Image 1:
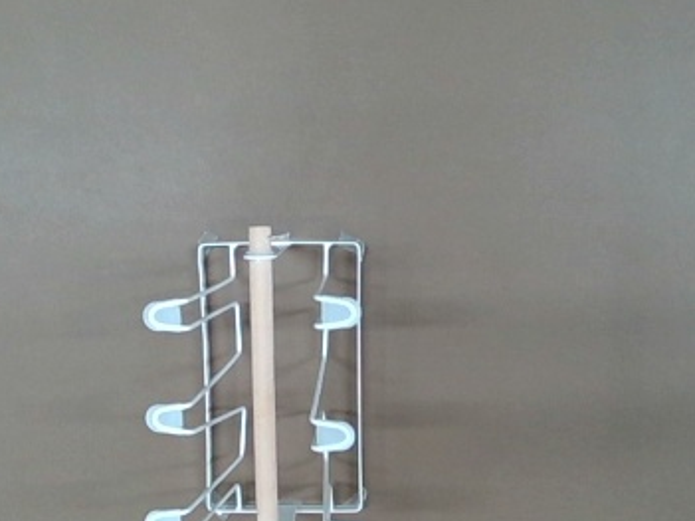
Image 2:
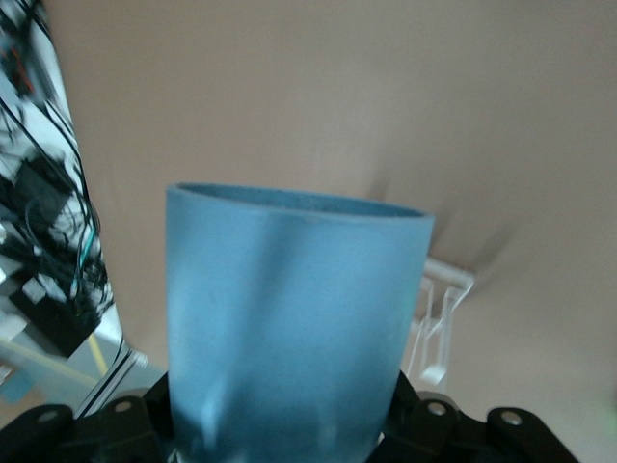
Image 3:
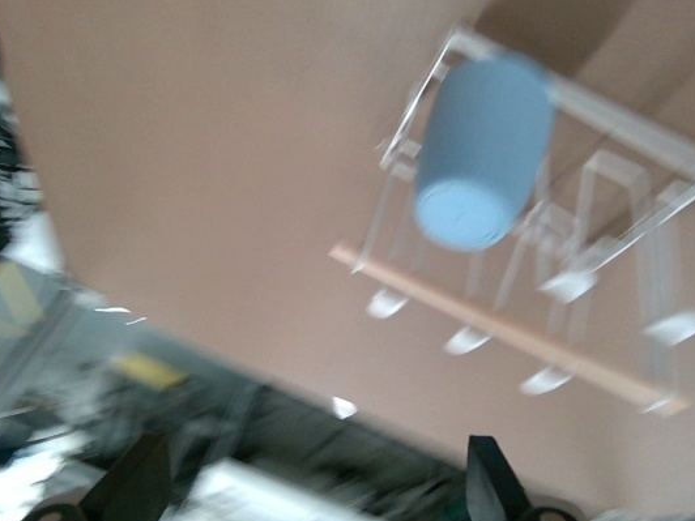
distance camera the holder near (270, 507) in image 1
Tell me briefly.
About 0.465 m from the camera.
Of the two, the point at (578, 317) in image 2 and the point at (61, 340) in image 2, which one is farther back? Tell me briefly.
The point at (61, 340) in image 2, I'd say.
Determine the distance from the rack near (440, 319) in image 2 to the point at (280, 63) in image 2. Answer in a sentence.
That's roughly 0.425 m.
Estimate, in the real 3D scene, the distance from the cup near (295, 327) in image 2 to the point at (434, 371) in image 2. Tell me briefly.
Close to 0.358 m.
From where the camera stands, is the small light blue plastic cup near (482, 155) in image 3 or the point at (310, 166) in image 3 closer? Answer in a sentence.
The small light blue plastic cup near (482, 155) in image 3 is nearer the lens.
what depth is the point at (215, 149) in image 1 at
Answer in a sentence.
It's roughly 0.626 m from the lens.
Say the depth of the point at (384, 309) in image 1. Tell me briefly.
0.634 m from the camera.
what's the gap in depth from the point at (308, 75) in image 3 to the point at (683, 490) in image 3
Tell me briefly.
Roughly 0.363 m.
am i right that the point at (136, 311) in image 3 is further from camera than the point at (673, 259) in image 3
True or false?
true
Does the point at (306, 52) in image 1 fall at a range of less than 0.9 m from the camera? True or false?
true
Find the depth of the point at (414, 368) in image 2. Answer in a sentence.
I'd say 0.677 m.
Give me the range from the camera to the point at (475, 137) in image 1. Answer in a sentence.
That's 0.628 m.
